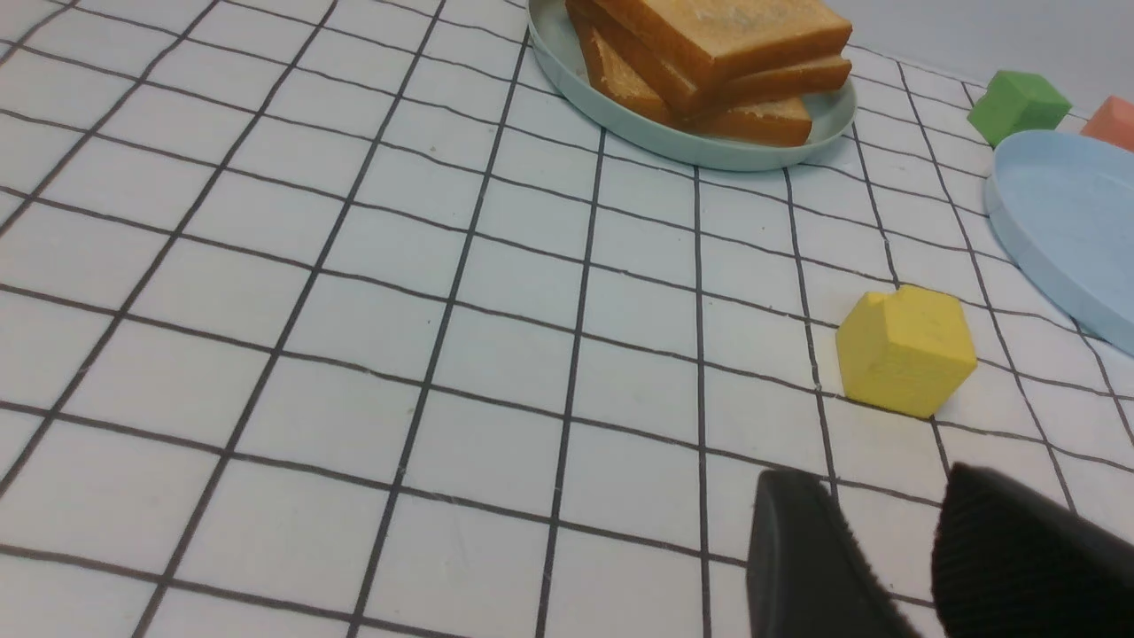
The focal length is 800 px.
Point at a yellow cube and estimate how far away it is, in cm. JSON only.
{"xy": [903, 350], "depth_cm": 28.4}
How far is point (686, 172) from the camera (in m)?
0.384
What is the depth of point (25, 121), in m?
0.293
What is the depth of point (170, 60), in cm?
33.9
